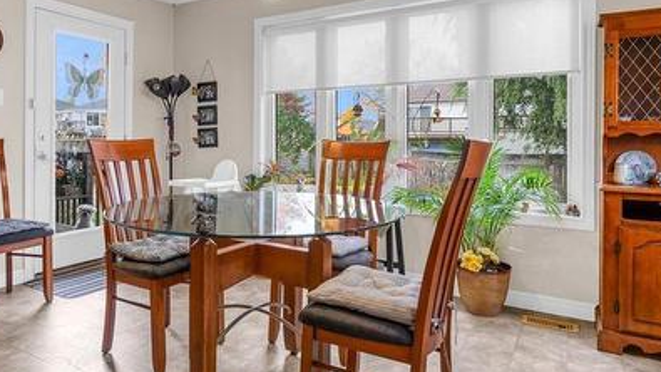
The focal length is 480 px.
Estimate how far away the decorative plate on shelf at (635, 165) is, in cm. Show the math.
Edges: (613, 168), (657, 168)
True size ≈ 23.2 cm
Apparent size = 657 − 613 = 44 px
Depth = focal length × true size ÷ apparent size = 480 × 23.2 ÷ 44 = 253.1 cm
